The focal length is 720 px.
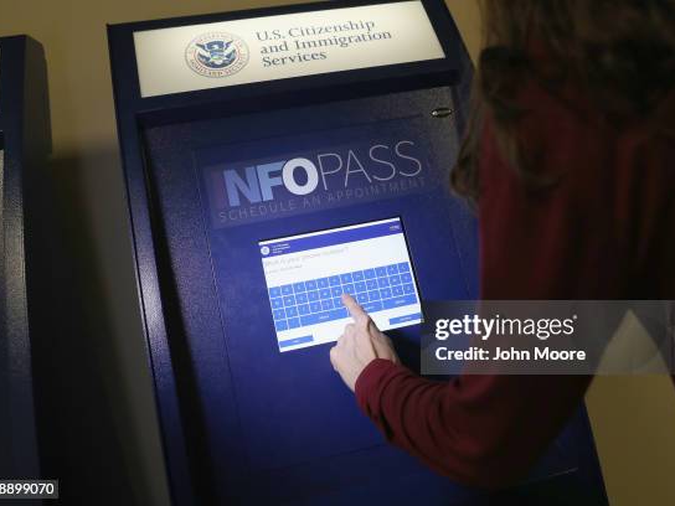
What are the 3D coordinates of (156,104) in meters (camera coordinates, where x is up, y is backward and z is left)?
(0.27, -1.33, 0.33)

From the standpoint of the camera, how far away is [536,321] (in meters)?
0.76

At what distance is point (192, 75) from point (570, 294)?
903mm

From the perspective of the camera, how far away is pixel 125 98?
1.33 metres

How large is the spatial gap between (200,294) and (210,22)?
54 cm

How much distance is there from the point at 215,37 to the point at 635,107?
930 mm

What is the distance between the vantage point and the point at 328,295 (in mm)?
1320

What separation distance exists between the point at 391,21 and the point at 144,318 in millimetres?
764

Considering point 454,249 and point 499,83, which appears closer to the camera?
point 499,83

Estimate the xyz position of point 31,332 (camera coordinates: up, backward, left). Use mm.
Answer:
(-134, -1224, 512)

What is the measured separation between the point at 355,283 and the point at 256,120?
37 cm

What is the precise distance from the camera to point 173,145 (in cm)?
138

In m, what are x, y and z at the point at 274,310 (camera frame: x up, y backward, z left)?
(-0.10, -1.31, 0.11)

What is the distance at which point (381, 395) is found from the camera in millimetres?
996

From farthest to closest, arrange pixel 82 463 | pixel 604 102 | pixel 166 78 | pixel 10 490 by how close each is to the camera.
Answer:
1. pixel 82 463
2. pixel 166 78
3. pixel 10 490
4. pixel 604 102

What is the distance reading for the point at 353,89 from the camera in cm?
142

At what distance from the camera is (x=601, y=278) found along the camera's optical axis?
70cm

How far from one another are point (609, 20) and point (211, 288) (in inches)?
33.3

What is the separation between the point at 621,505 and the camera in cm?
201

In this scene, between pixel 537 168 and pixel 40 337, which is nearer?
pixel 537 168

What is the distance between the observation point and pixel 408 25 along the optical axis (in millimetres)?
1471

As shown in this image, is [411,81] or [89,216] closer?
[411,81]

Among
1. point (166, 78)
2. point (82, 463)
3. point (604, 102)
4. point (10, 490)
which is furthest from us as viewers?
point (82, 463)
